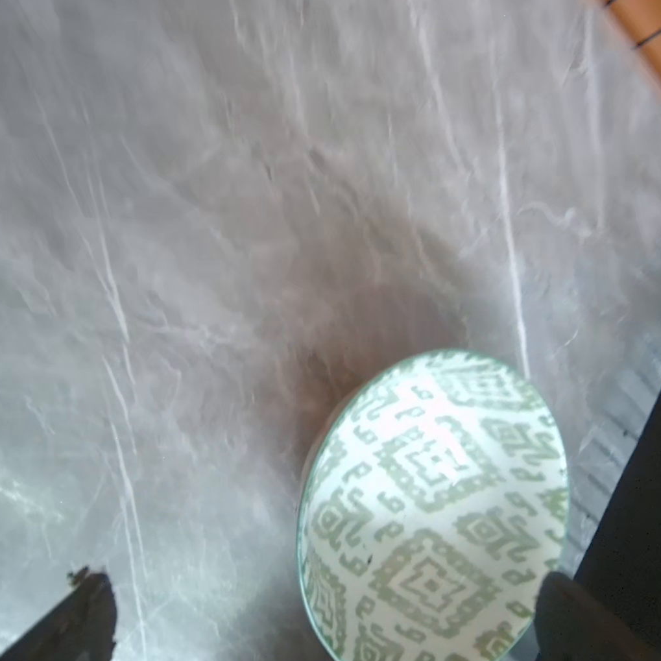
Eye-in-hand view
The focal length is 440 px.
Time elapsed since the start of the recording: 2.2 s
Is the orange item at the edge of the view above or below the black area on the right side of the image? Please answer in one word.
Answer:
Above
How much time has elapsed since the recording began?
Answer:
The elapsed time since the start of the recording is 2.2 s.
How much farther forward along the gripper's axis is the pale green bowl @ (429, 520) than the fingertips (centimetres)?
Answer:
9.2
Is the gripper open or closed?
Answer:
The gripper is open
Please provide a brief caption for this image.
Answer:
Patterned dish on a marbled surface
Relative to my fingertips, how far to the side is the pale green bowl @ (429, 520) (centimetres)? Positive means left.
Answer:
-5.0
